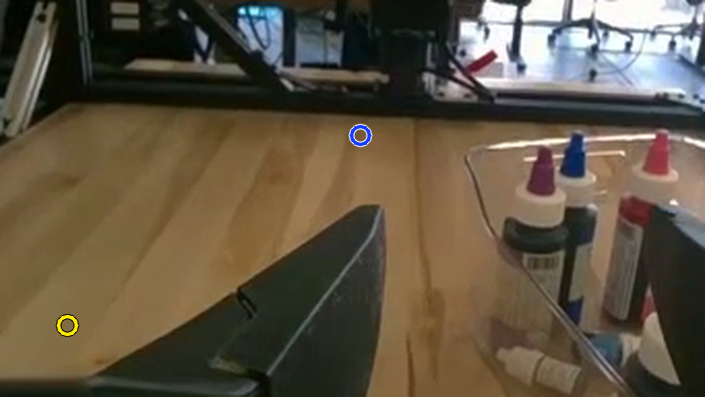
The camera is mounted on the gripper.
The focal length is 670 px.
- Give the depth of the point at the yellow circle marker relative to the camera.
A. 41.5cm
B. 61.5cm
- A. 41.5cm
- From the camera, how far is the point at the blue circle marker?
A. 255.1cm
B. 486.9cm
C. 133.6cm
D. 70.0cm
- D. 70.0cm
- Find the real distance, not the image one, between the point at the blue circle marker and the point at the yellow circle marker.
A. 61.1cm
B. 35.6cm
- B. 35.6cm
